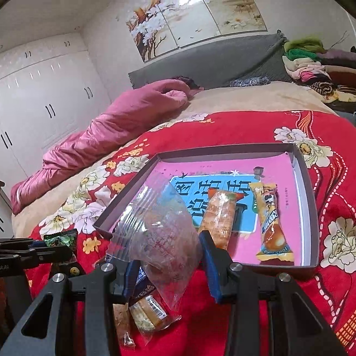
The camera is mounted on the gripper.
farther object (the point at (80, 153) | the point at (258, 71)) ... The point at (258, 71).
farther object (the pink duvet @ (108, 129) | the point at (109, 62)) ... The point at (109, 62).
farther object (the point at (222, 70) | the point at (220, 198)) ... The point at (222, 70).
